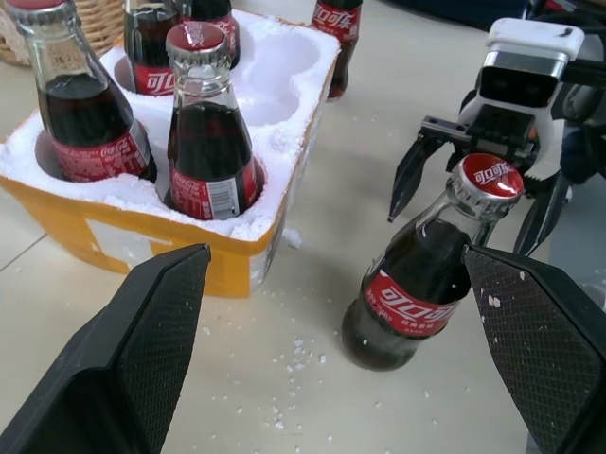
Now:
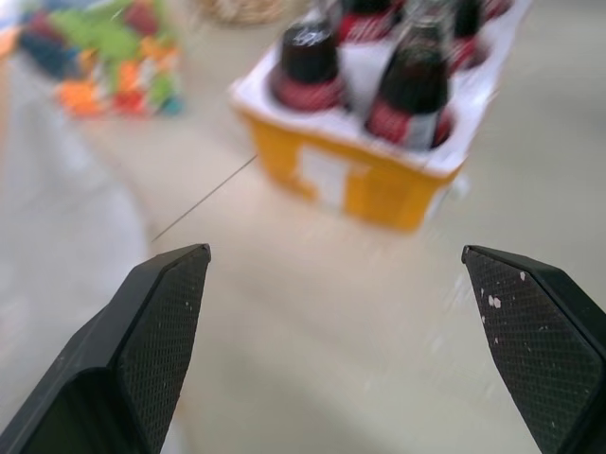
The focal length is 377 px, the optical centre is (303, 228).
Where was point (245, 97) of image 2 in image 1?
[3, 165]
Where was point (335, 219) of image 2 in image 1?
hidden
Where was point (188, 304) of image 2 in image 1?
on the gripper
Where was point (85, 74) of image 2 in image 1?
out of view
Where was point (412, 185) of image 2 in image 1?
[226, 254]
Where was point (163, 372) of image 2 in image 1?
on the gripper
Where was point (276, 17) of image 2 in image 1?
hidden
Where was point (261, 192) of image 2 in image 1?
[60, 273]
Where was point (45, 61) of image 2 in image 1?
out of view
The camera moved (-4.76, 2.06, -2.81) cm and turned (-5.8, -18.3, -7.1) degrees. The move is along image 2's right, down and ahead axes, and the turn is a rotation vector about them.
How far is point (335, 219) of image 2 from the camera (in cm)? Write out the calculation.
Match in image 1: hidden, so can't triangulate
Depth by eye ≈ 33.1 cm
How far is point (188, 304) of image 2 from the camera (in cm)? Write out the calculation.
Match in image 1: it moves with the camera, so can't triangulate
Depth by eye ≈ 8.7 cm
